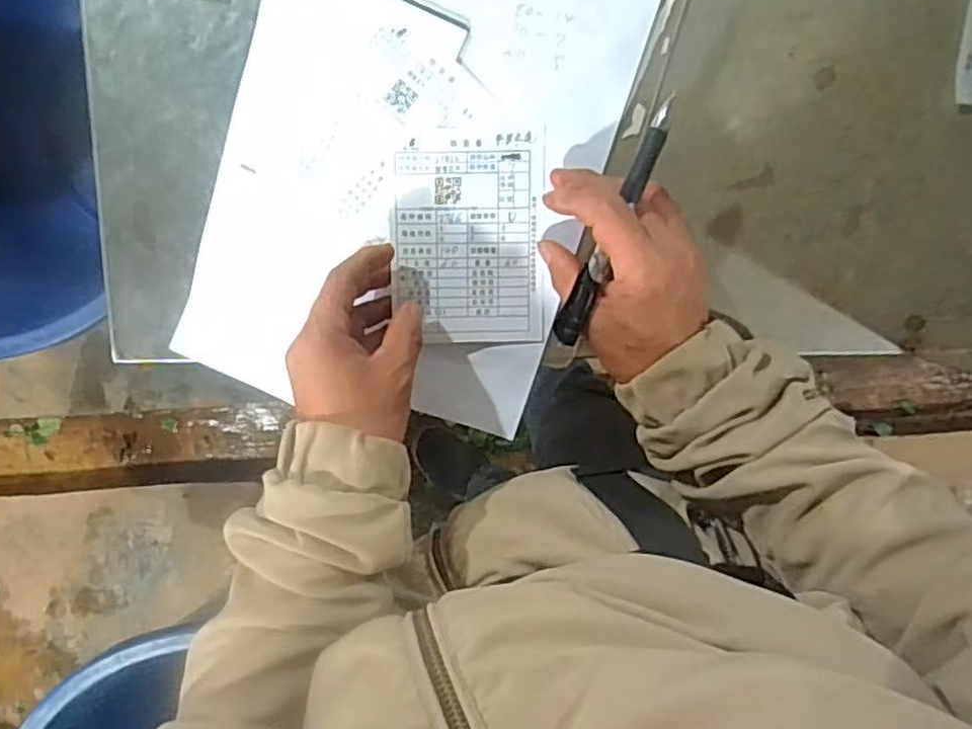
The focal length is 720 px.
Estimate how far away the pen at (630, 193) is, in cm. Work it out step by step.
Opposite edges: (667, 100), (565, 346)
True size across the line of sight ≈ 14.3 cm
Size in pixels = √((667 - 565)² + (346 - 100)²) = 266 px
Depth = focal length × true size / size in pixels = 720 × 14.3 / 266 = 38.7 cm
